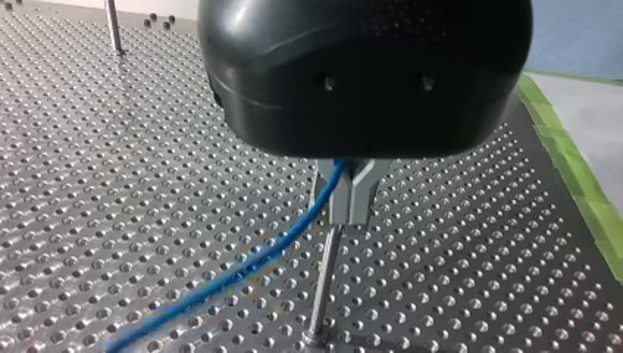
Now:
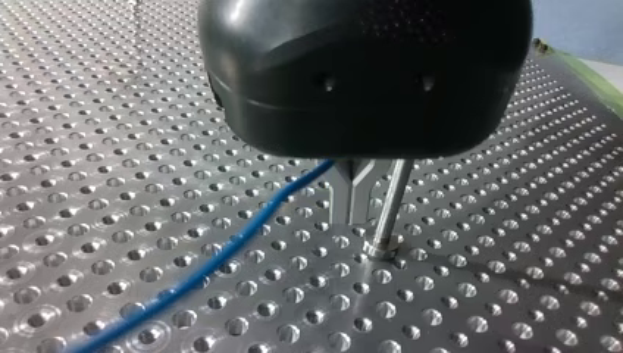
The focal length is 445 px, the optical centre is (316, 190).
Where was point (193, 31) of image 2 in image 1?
[173, 95]
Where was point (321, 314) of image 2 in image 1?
out of view
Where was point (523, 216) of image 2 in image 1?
[436, 288]
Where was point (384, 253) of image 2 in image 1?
[317, 340]
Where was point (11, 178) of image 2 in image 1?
[36, 294]
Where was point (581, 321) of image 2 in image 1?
out of view
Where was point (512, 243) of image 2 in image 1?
[420, 318]
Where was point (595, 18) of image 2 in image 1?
[554, 30]
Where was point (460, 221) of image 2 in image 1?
[383, 299]
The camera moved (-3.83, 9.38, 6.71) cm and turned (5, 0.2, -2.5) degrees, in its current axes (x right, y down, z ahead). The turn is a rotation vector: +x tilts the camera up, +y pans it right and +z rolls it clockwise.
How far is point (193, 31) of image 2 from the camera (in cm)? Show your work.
Match in image 1: (173, 95)
Lens distortion: small
Without the rotation = (173, 95) rotated by (-5, -0.2, 2.5) degrees = (177, 129)
Parallax in y = 129 − 31 = 98 px
Pixels from centre = 129 − 190 = -61 px
Depth = (focal length × move down − pixels from centre × move ahead) ÷ parallax = (445 × 9.38 − (-61) × 6.71) ÷ 98 = (4174.1 − (-409.31)) ÷ 98 = 4583.41 ÷ 98 = 46.8 cm
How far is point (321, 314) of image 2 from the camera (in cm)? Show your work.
Match in image 1: out of view, so can't triangulate
Depth ≈ 18.4 cm
